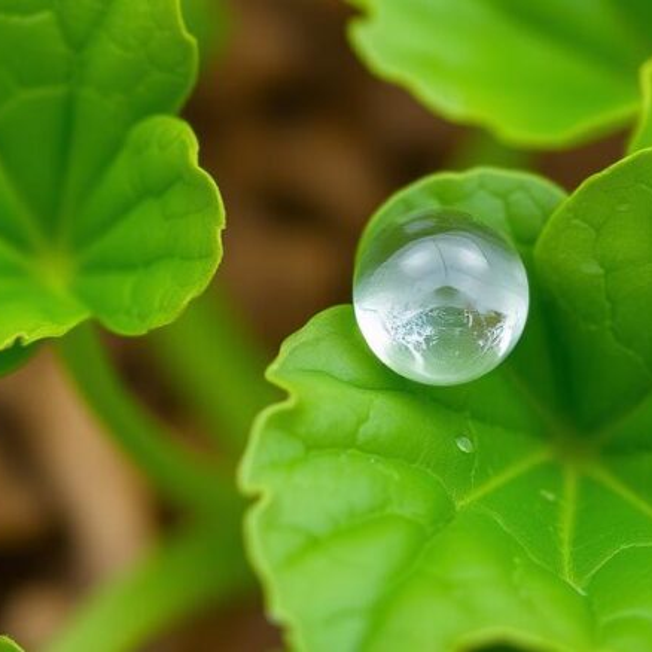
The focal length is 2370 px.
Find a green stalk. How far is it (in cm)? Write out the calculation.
Pixel: (140, 429)
Opposite edges: (60, 338), (216, 511)
Size in pixels = √((216 − 60)² + (511 − 338)²) = 233 px
Physical size ≈ 1.5 cm
Depth = focal length × physical size / size in pixels = 2370 × 1.5 / 233 = 15.3 cm
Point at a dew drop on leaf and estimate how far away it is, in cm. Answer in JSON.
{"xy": [441, 298], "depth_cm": 11.5}
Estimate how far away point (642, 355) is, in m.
0.124
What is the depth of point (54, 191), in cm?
13.5
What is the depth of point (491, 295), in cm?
11.6
